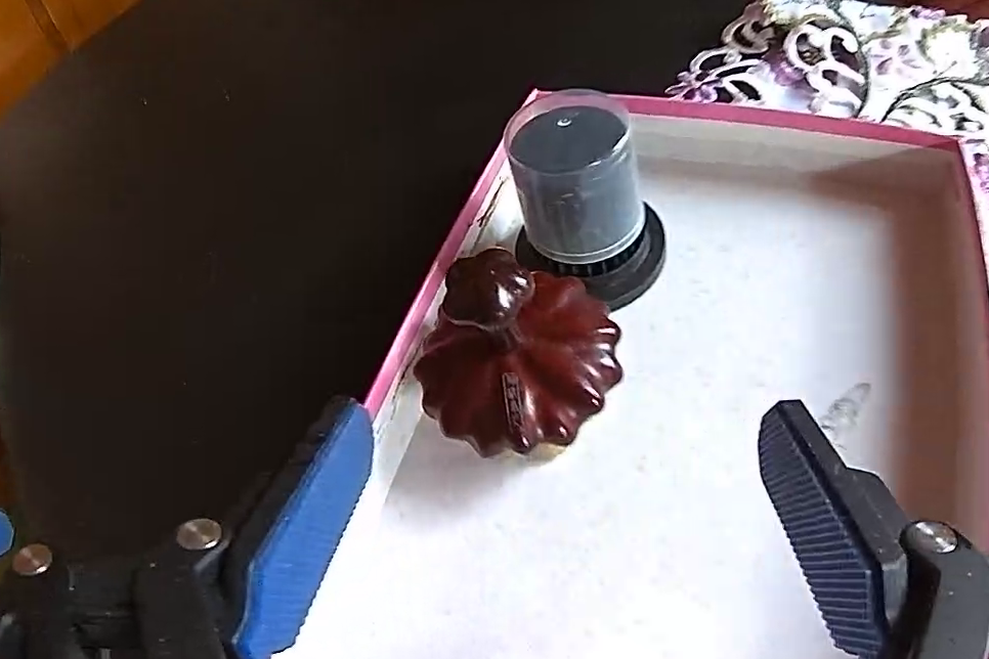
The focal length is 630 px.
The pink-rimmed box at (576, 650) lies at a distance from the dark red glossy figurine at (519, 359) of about 0.089 m.
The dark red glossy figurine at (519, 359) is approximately 0.058 m in width.
